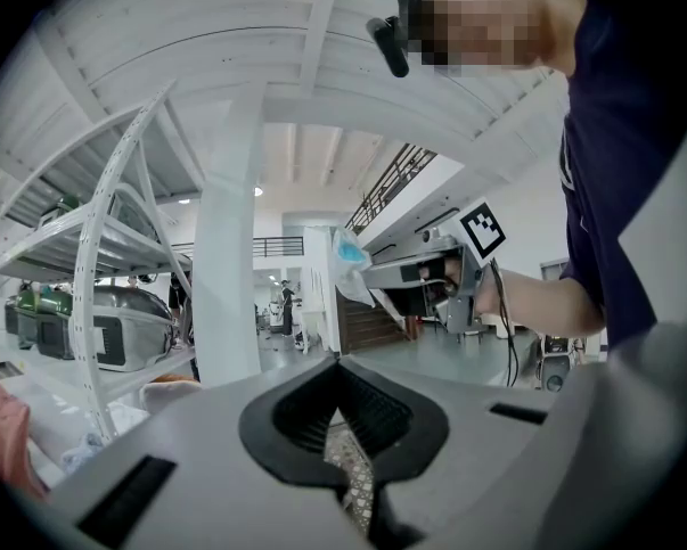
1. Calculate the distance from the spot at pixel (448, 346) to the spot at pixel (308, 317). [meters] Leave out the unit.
2.5
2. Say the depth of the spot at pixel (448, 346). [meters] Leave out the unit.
2.5
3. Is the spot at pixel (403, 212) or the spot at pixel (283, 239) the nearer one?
spot at pixel (403, 212)
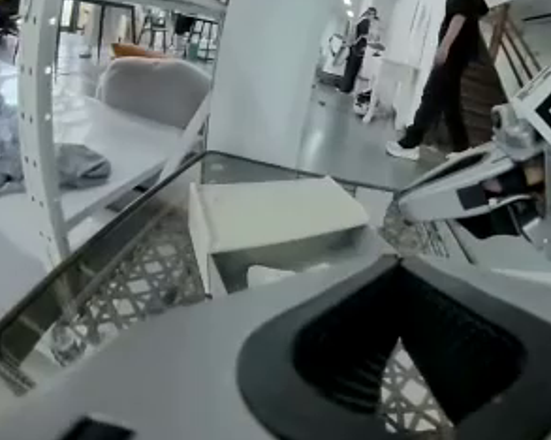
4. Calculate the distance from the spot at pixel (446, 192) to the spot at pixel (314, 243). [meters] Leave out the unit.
0.3
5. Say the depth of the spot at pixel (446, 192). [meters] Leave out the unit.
0.2
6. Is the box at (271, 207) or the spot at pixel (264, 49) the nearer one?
box at (271, 207)
